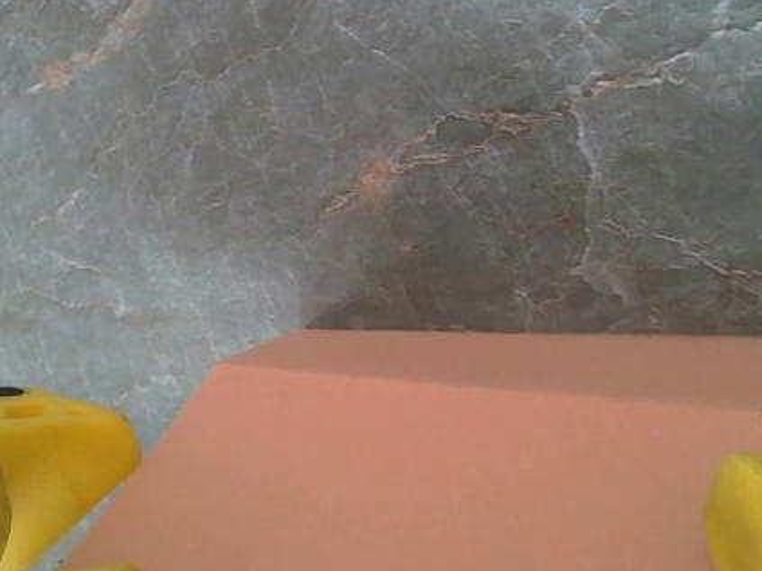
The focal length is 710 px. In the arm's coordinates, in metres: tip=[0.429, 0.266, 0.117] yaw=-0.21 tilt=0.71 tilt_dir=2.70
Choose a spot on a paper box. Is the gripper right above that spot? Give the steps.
Paper box: pixel (400, 496)
Spot straight below the gripper: (617, 277)
Error right in the picture ≈ -0.015 m
Error up in the picture ≈ -0.029 m
Picture right, in the arm's axes = (cos(yaw), sin(yaw)) = (cos(-0.21), sin(-0.21)) = (0.978, -0.208)
Picture up, in the arm's axes = (-sin(yaw), cos(yaw)) = (0.208, 0.978)
Move = error right · picture right + error up · picture up = -0.015 · (0.978, -0.208) + (-0.029) · (0.208, 0.978) = (-0.021, -0.025) m
New position = tip + move = (0.429, 0.266) + (-0.021, -0.025) = (0.408, 0.241) m
Length of the move = √((-0.021)² + (-0.025)²) = 0.033 m
Lined up (within 0.02 m)? 0.033 ≥ 0.02, so no
